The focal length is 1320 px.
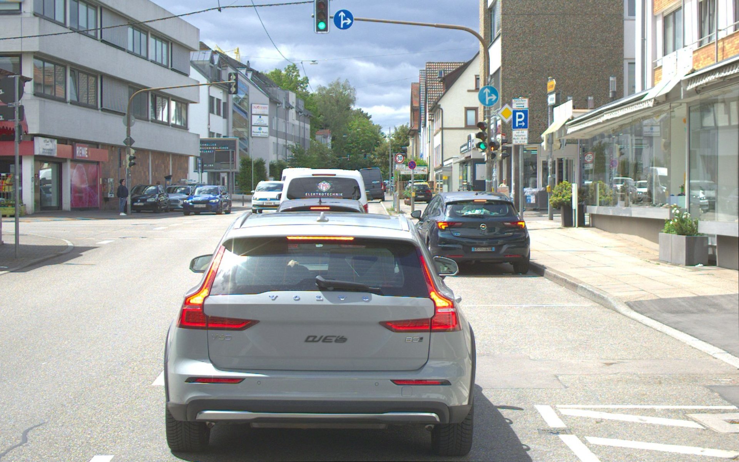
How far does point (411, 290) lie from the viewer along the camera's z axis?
7.27 m

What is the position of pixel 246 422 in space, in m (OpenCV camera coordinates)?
(-0.65, 1.06, 7.13)

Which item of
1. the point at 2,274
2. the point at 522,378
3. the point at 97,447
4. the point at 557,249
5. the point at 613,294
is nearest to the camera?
the point at 97,447

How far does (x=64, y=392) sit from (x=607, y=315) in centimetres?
842

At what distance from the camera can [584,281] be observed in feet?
67.3

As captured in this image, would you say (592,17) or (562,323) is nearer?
(562,323)

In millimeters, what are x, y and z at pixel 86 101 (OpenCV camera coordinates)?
(-14000, -6157, 65699)

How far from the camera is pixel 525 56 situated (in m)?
54.5

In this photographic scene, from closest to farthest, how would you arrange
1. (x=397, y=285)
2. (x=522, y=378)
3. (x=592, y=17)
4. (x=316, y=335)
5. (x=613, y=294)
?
1. (x=316, y=335)
2. (x=397, y=285)
3. (x=522, y=378)
4. (x=613, y=294)
5. (x=592, y=17)

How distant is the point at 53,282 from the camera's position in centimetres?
2221

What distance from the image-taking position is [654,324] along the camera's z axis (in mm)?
15791

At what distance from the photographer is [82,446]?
8.32m

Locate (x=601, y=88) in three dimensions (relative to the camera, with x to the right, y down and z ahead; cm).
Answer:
(968, -565, 5458)

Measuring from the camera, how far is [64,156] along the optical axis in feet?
205

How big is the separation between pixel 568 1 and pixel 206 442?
160 ft

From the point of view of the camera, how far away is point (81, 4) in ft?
212

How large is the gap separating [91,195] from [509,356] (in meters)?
55.6

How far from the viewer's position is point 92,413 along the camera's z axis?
949cm

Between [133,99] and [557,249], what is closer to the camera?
[557,249]

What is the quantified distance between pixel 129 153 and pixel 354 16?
37.9 m

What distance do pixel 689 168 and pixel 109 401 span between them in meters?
20.7

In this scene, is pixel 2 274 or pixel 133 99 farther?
pixel 133 99

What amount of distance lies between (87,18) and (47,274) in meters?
48.3
